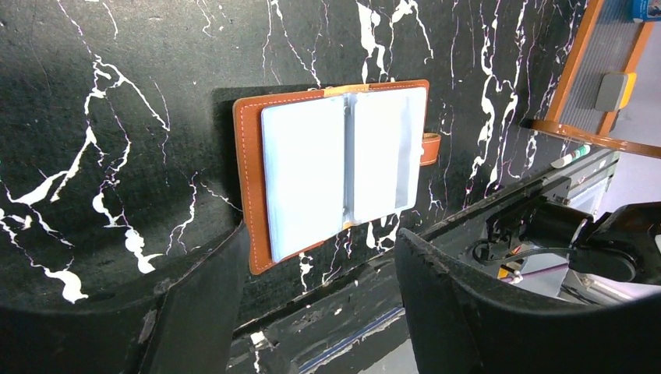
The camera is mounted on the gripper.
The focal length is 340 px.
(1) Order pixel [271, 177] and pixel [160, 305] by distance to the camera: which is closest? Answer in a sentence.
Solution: Out of pixel [271, 177] and pixel [160, 305], closest to the camera is pixel [160, 305].
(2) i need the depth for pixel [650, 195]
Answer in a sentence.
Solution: The camera sees pixel [650, 195] at a depth of 22.4 inches.
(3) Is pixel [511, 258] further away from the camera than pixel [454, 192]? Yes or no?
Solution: yes
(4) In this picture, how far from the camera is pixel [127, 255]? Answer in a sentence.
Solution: The camera depth at pixel [127, 255] is 6.8 inches.
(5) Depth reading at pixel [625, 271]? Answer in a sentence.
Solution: The camera depth at pixel [625, 271] is 13.3 inches.
